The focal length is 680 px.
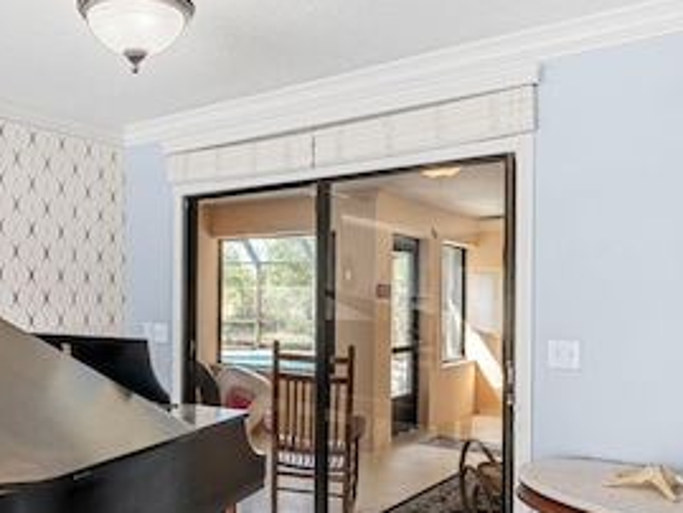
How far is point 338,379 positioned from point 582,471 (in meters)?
1.26

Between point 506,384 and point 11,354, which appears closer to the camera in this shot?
point 11,354

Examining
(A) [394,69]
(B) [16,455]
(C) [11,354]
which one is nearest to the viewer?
(B) [16,455]

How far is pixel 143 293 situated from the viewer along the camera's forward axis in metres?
4.19

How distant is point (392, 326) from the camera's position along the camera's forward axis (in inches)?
136

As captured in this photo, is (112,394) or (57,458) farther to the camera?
(112,394)

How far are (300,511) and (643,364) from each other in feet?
6.16

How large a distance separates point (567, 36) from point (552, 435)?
1580mm

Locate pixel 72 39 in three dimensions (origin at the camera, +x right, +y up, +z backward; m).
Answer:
(-1.14, 0.92, -2.75)

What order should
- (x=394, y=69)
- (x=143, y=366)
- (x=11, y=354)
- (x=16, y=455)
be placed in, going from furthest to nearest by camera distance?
(x=394, y=69) → (x=143, y=366) → (x=11, y=354) → (x=16, y=455)

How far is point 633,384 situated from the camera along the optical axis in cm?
289

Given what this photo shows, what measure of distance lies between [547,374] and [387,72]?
1502 millimetres

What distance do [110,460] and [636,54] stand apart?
8.07 ft

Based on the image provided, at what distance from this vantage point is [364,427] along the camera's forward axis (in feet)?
11.6

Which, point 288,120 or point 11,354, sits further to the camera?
point 288,120

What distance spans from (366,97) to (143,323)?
1.93 m

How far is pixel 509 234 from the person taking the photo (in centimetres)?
317

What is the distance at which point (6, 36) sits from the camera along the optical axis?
2664 mm

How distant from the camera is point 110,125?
4.14 meters

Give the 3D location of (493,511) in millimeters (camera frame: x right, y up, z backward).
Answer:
(628, -1131, -3205)

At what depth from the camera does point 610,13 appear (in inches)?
116

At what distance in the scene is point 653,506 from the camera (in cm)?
228

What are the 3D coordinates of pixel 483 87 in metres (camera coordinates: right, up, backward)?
(0.55, 0.71, -3.19)
